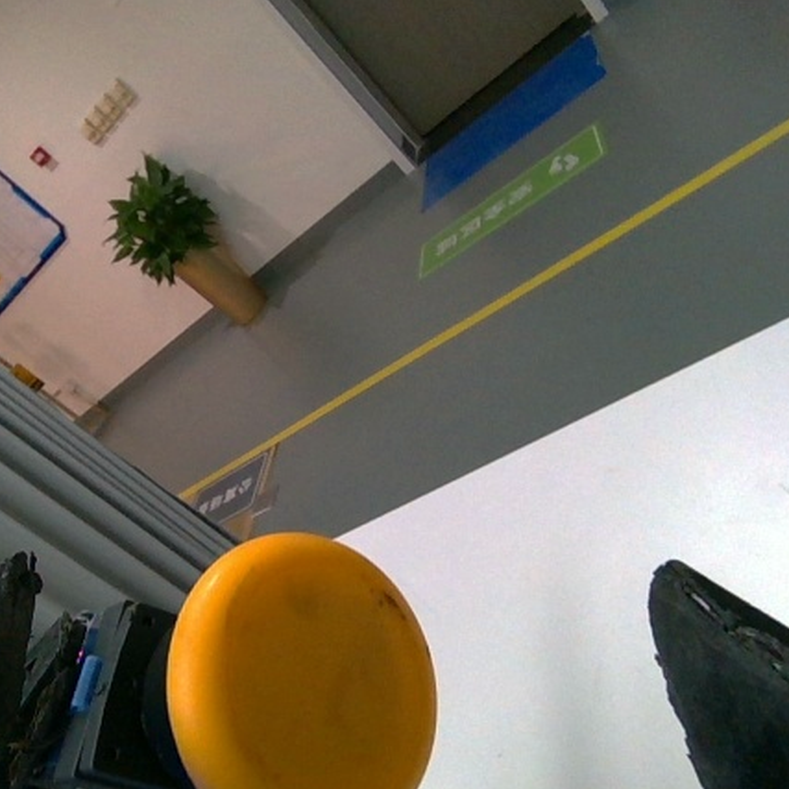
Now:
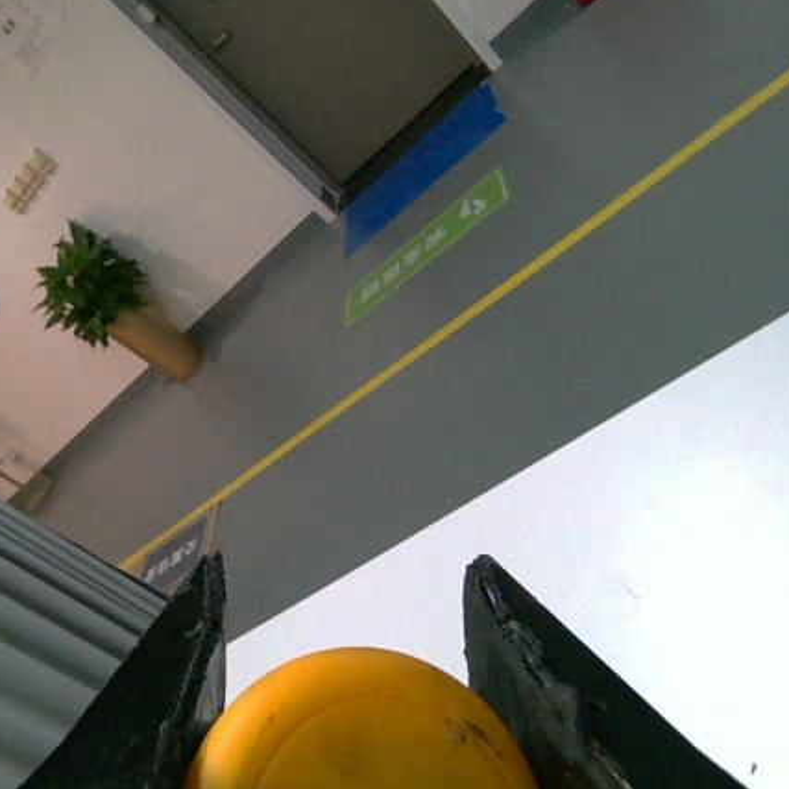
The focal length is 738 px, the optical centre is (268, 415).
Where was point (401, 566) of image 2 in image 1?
[515, 473]
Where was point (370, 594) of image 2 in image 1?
[479, 498]
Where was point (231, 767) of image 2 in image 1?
moved
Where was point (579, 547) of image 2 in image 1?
[722, 453]
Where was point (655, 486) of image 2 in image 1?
out of view
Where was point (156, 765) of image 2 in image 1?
on the gripper
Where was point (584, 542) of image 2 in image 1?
[729, 448]
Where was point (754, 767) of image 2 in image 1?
out of view
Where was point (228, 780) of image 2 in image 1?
moved
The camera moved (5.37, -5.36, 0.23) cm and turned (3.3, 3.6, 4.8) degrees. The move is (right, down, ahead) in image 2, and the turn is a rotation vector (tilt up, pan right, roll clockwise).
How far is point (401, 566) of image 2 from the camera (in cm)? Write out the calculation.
Match in image 1: (515, 473)
Lens distortion: small
With the camera's turn undone = (515, 473) rotated by (-3.3, -3.6, -4.8) degrees = (471, 496)
Parallax in x = 471 - 401 = 70 px
Pixels from centre = 471 - 268 = 203 px
Depth = (focal length * move right - pixels from centre * move ahead) / parallax = (738 * 5.37 - 203 * 0.23) / 70 = (3963.06 - 46.69) / 70 = 3916.37 / 70 = 55.9 cm
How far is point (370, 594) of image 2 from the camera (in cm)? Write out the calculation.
Match in image 1: (479, 498)
Lens distortion: small
With the camera's turn undone = (479, 498) rotated by (-3.3, -3.6, -4.8) degrees = (439, 524)
Parallax in y = 524 - 594 = -70 px
Pixels from centre = 524 - 415 = 109 px
Depth = (focal length * move down - pixels from centre * move ahead) / parallax = (738 * (-5.36) - 109 * 0.23) / (-70) = (-3955.68 - 25.07) / (-70) = -3980.75 / (-70) = 56.9 cm
